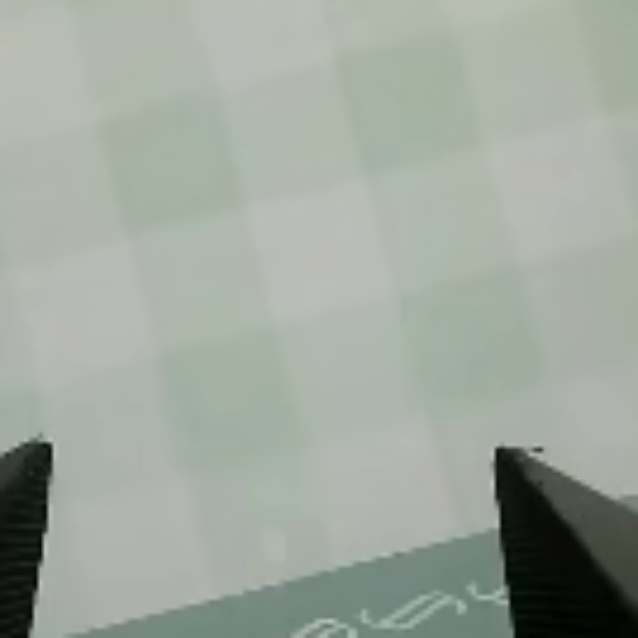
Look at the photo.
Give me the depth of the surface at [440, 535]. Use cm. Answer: 36 cm or so.
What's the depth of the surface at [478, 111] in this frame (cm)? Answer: Somewhere near 36 cm.
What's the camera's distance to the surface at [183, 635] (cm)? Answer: Roughly 36 cm from the viewpoint.
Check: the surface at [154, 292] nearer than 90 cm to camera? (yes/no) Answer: yes
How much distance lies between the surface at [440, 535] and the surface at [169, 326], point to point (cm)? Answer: Straight line: 11 cm.
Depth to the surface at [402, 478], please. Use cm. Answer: I'd say 36 cm.
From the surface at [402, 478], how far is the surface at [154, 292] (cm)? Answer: roughly 10 cm
